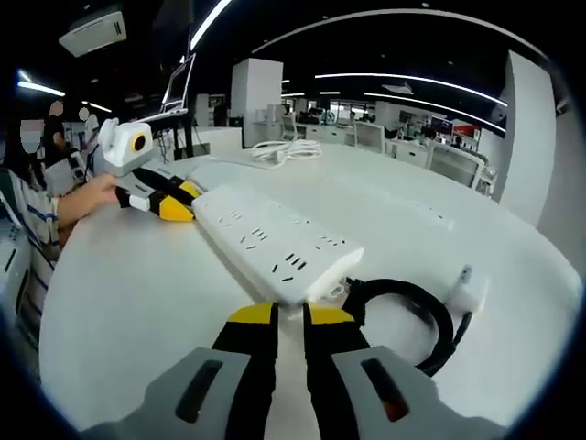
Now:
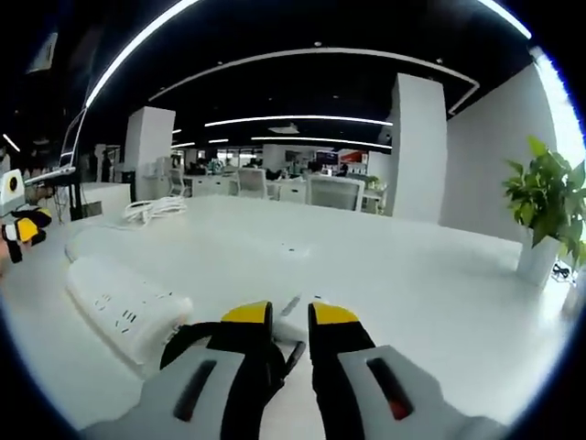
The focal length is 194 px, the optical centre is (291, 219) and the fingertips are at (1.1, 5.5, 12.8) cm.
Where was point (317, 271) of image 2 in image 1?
[464, 246]
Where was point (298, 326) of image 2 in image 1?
[475, 297]
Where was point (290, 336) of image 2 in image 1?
[465, 305]
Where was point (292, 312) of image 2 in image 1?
[470, 281]
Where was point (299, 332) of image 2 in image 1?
[475, 302]
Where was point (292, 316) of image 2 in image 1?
[470, 285]
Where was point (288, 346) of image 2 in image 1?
[457, 316]
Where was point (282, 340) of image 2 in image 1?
[453, 308]
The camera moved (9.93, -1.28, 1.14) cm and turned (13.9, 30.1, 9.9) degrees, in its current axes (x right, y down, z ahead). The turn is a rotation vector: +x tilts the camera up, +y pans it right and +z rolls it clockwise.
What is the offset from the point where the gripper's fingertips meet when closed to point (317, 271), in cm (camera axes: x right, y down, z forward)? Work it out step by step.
Match in image 1: (464, 246)
Lens distortion: too large to triangulate
Depth ≈ 30.5 cm
Right of the camera ≈ 4.2 cm
Down from the camera ≈ 8.5 cm
From the fingertips = (right, down, depth) - fingertips = (4.2, 8.5, 30.5) - (1.1, 5.5, 12.8) = (3.1, 3.0, 17.7) cm
Would closing now pinch that exact spot? no
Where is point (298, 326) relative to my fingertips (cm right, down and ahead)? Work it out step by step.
Match in image 1: (475, 297)
Lens distortion: too large to triangulate
Depth ≈ 14.4 cm
Right of the camera ≈ 0.6 cm
Down from the camera ≈ 9.0 cm
From the fingertips = (right, down, depth) - fingertips = (0.6, 9.0, 14.4) - (1.1, 5.5, 12.8) = (-0.5, 3.5, 1.6) cm
Would closing now pinch that exact spot? no
